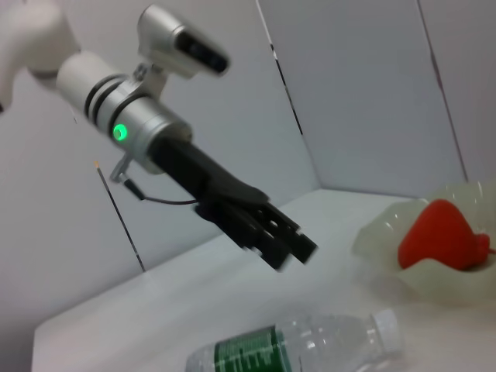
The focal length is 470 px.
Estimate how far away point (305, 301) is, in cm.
54.3
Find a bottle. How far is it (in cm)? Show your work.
Position in the image: (303, 345)
Edges: (194, 351), (400, 339)
Apparent span = √((400 − 194)² + (351 − 339)²) = 206 px
True span ≈ 17.1 cm
Distance from the camera = focal length × true span ÷ apparent span = 470 × 17.1 ÷ 206 = 39.0 cm
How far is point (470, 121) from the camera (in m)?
0.590
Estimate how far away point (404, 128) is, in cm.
69.9
